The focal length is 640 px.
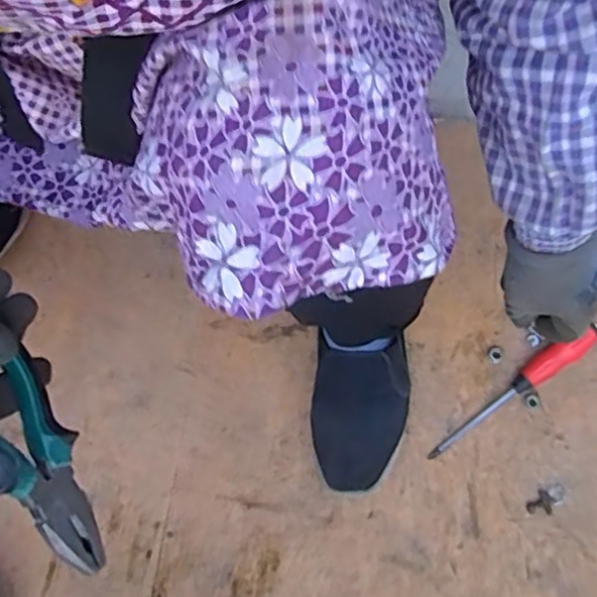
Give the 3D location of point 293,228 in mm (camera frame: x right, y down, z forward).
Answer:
(-2, -29, 259)

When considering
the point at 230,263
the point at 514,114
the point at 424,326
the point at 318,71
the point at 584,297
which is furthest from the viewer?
the point at 424,326

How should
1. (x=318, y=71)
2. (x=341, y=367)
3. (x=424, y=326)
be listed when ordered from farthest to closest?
(x=424, y=326), (x=341, y=367), (x=318, y=71)

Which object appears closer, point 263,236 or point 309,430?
point 263,236

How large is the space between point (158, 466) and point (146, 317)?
0.543 feet

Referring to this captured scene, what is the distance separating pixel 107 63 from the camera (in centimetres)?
33.8

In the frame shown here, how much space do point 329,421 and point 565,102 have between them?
41.3cm

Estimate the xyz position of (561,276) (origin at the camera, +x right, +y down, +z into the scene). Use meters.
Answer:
(0.198, -0.017, 0.462)

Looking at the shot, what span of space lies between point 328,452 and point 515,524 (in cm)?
20.7

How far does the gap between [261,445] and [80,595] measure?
228 mm

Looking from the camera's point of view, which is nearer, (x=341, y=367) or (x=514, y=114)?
(x=514, y=114)

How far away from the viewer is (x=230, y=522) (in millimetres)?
690

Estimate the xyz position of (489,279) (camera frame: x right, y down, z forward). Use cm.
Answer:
(22.3, -2.4, 72.3)

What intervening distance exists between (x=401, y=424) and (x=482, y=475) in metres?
0.107

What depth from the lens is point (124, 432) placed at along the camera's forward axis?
0.742 meters

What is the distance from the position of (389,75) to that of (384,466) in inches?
18.99

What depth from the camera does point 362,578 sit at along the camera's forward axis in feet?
2.210

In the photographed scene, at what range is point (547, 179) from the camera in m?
0.388

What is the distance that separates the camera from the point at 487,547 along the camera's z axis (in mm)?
666

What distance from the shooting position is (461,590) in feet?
2.163

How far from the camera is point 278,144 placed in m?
0.246

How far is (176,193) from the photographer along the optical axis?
0.281 meters

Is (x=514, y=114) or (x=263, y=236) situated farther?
(x=514, y=114)
